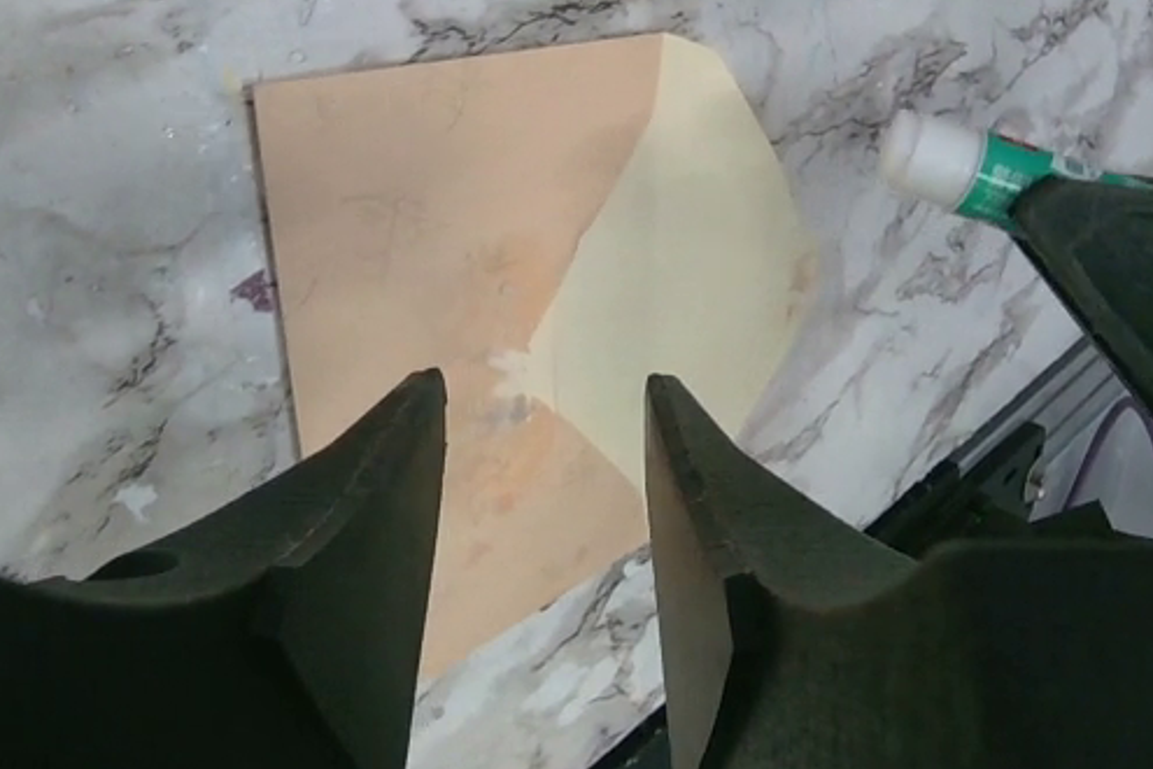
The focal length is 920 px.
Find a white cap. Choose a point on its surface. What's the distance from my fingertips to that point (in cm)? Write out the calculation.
Where the fingertips would meet: pixel (543, 395), depth ≈ 14.9 cm
White cap: pixel (928, 157), depth ≈ 19.1 cm
Forward = object depth - fingertip depth = 19.1 - 14.9 = 4.2 cm
Right of the fingertips ≈ 7.9 cm
Down from the fingertips ≈ -4.4 cm
Straight-line distance = sqrt(forward^2 + right^2 + down^2) = sqrt(4.2^2 + 7.9^2 + (-4.4)^2) = 10.0 cm
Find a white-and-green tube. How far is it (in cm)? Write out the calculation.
Position in the image: (974, 173)
Edges: (995, 225), (1021, 143)
Size in the image = sqrt((1021 - 995)^2 + (225 - 143)^2) = 86 px
Physical size ≈ 1.8 cm
Depth = focal length * physical size / size in the image = 920 * 1.8 / 86 = 19.3 cm
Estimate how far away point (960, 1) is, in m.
0.35
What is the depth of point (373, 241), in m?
0.20
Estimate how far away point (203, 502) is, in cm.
18.8
